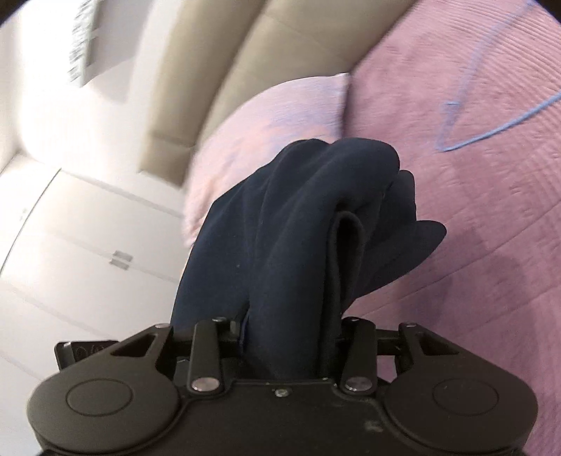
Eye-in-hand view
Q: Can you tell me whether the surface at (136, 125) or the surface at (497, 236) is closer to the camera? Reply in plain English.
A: That would be the surface at (497, 236).
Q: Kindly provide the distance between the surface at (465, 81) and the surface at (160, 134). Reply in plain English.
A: About 109.6 cm.
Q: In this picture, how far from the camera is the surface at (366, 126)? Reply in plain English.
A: Maybe 51.0 cm.
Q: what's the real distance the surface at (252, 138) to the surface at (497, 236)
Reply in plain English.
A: They're about 51.0 cm apart.
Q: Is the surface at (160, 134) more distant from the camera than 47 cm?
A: yes
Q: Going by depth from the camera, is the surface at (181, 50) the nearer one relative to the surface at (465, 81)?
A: no
